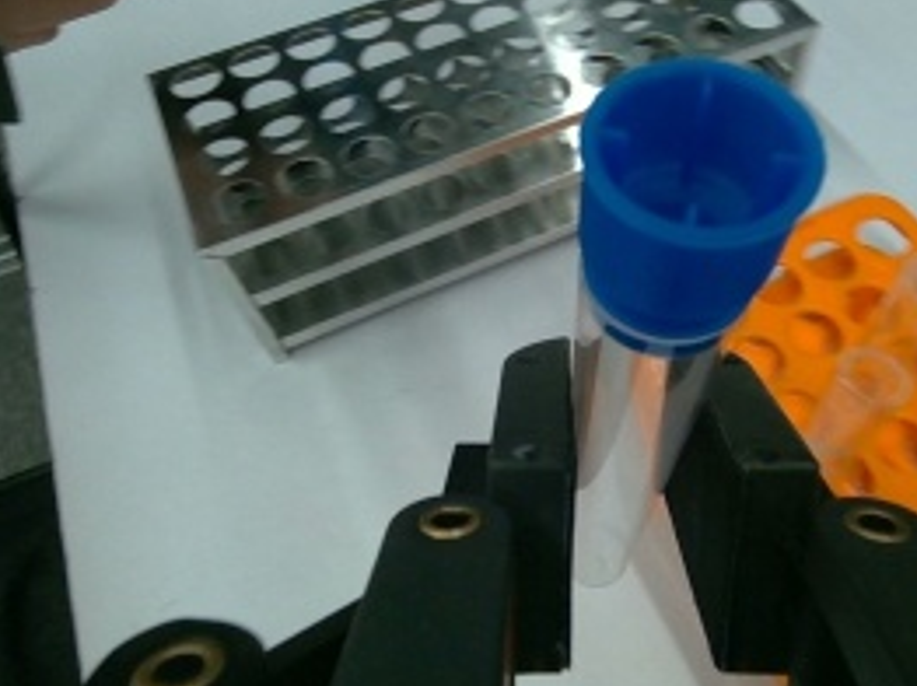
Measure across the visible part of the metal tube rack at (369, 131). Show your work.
Actual span: about 24.0 cm
Edges: (193, 222), (807, 17)
Apparent span = sqrt((807 - 193)^2 + (222 - 17)^2) = 647 px
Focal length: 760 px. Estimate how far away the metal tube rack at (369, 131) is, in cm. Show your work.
Depth = focal length * actual span / apparent span = 760 * 24.0 / 647 = 28.2 cm
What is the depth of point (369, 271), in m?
0.31
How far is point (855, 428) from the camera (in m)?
0.17
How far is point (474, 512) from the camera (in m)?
0.07
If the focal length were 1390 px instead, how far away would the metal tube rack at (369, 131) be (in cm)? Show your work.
Depth = focal length * actual span / apparent span = 1390 * 24.0 / 647 = 51.6 cm
